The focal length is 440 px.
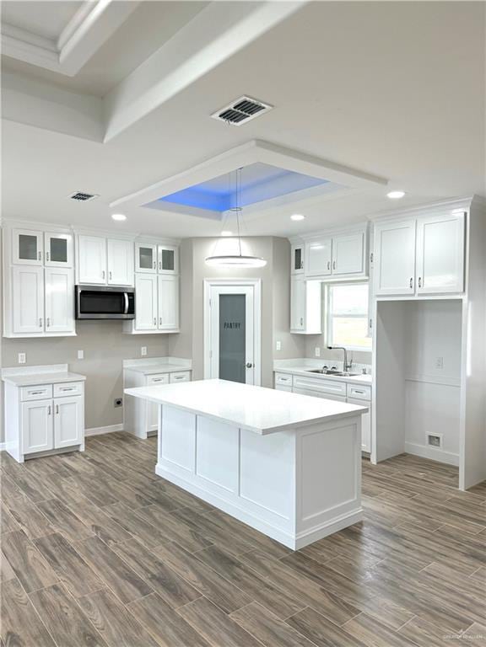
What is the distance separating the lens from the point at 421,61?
6.17 ft

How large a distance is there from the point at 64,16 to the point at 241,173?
2.58 metres

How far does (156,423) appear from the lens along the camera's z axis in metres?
5.76

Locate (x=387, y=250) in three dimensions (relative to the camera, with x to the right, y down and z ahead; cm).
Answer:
(151, -76, 464)

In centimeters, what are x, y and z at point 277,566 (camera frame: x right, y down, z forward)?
(22, 153, 280)

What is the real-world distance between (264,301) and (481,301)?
261 cm

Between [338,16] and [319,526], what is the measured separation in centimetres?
298

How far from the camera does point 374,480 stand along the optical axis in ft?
14.0

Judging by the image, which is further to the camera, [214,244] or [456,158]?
[214,244]

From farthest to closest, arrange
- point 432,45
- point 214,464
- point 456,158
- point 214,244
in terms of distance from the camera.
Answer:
point 214,244 > point 214,464 > point 456,158 > point 432,45

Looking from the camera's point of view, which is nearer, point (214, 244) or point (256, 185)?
point (256, 185)

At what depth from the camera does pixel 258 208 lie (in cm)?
471

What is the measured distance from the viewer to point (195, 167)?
3.16 meters

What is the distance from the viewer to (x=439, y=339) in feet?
15.8

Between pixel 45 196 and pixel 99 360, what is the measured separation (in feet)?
8.04

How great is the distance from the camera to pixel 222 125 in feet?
8.18

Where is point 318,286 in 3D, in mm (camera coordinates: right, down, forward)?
(1022, -497, 6016)

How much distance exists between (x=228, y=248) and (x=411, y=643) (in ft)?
15.5

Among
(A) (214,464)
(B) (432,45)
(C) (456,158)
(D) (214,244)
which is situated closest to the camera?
(B) (432,45)

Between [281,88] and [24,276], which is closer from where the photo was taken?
[281,88]

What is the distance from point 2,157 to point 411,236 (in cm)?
362

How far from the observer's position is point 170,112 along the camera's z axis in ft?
7.63

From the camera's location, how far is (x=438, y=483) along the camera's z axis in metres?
4.21
